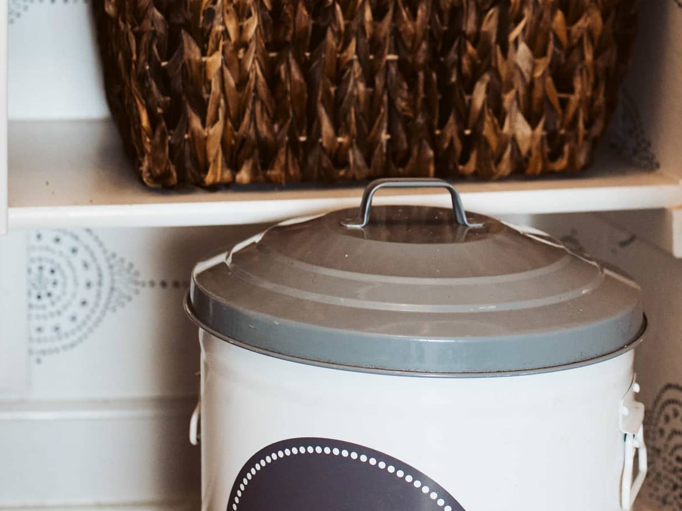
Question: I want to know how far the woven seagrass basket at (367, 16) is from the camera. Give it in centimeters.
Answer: Approx. 163.3 cm.

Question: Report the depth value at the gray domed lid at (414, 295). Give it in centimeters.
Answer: Approx. 143.4 cm.

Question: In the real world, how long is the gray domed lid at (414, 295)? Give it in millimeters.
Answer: Approx. 294 mm.

